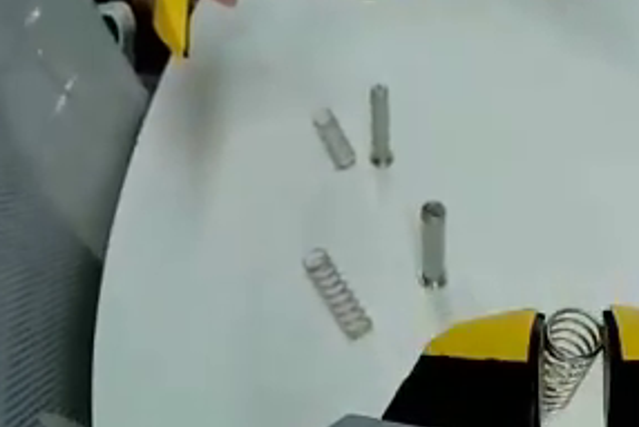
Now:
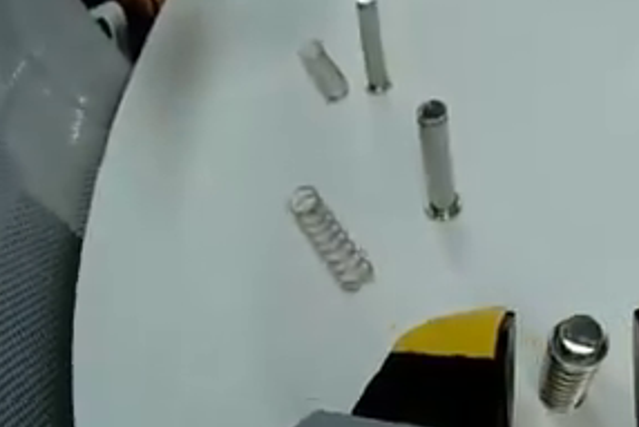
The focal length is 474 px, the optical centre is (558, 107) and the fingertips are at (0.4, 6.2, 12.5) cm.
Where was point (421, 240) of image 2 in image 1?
[413, 301]
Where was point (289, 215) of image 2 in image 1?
[302, 270]
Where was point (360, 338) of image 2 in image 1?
[359, 380]
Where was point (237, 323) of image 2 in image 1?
[253, 354]
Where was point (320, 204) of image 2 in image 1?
[329, 264]
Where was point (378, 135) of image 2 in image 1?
[380, 204]
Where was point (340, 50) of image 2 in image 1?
[349, 118]
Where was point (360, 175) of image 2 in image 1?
[363, 239]
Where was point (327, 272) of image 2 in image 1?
[332, 321]
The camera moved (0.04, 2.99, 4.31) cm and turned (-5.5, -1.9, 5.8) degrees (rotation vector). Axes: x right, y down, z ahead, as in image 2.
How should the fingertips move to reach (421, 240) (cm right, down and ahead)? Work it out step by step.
Same point in image 1: (413, 301)
Lens distortion: too large to triangulate
Depth by eye ≈ 19.3 cm
Right of the camera ≈ -5.9 cm
Down from the camera ≈ 5.7 cm
Offset = (right, down, depth) - fingertips = (-5.9, 5.7, 19.3) - (0.4, 6.2, 12.5) = (-6.3, -0.5, 6.8) cm
Between the fingers? no
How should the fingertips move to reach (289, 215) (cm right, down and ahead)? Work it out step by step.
Same point in image 1: (302, 270)
Lens distortion: too large to triangulate
Depth by eye ≈ 19.1 cm
Right of the camera ≈ -12.5 cm
Down from the camera ≈ 5.0 cm
Offset = (right, down, depth) - fingertips = (-12.5, 5.0, 19.1) - (0.4, 6.2, 12.5) = (-12.9, -1.2, 6.6) cm
Between the fingers? no
